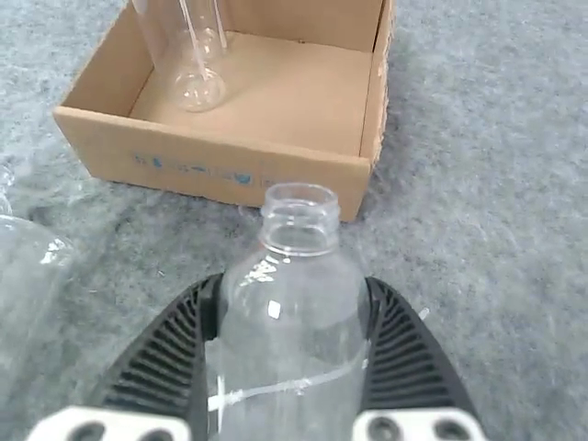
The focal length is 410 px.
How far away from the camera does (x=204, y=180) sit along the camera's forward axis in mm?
233

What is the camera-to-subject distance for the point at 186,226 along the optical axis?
0.806ft

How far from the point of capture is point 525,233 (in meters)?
0.252

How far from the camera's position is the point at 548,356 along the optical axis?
0.697 feet

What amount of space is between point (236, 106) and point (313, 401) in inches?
9.03

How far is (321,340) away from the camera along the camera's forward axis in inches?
4.62

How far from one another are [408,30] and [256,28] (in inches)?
5.13

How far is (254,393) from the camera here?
120 millimetres

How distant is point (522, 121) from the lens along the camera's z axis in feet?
0.994

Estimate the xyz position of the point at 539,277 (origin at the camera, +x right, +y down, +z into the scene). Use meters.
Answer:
(0.135, 0.032, 0.237)

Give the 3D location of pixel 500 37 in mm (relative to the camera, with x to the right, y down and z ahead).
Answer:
(170, -158, 357)

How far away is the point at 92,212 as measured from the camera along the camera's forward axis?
0.247 meters

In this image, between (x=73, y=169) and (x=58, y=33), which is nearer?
(x=73, y=169)

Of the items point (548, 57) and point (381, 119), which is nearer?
point (381, 119)

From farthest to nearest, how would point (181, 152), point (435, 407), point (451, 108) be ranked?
point (451, 108) → point (181, 152) → point (435, 407)

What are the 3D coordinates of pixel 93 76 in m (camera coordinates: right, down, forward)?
(-0.120, -0.083, 0.238)

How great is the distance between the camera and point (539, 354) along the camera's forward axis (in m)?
0.213

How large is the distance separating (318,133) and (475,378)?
0.176 meters

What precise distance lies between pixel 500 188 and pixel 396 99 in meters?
0.101

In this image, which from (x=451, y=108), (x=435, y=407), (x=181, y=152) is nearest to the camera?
(x=435, y=407)

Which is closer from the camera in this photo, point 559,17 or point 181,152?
point 181,152

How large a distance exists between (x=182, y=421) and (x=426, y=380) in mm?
50

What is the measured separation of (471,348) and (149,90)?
10.50 inches
